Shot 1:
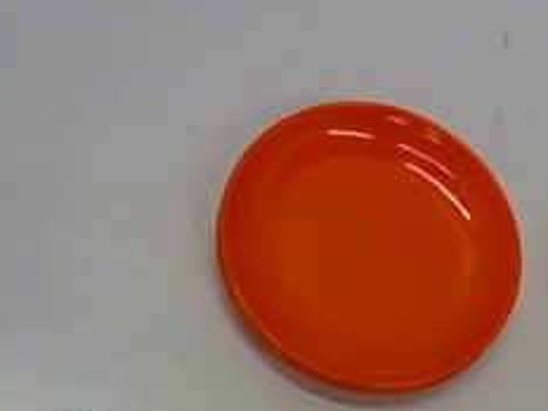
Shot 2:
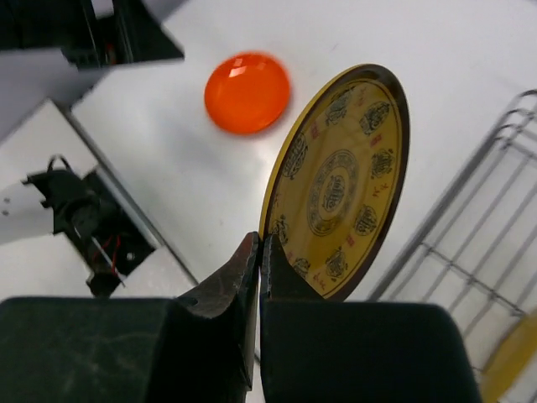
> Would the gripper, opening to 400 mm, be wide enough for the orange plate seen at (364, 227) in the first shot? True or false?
True
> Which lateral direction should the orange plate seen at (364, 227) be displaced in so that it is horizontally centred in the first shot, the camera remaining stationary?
Left
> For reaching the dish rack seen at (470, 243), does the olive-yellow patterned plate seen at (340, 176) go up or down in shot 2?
Down
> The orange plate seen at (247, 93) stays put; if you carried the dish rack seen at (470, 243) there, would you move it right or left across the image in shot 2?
Left
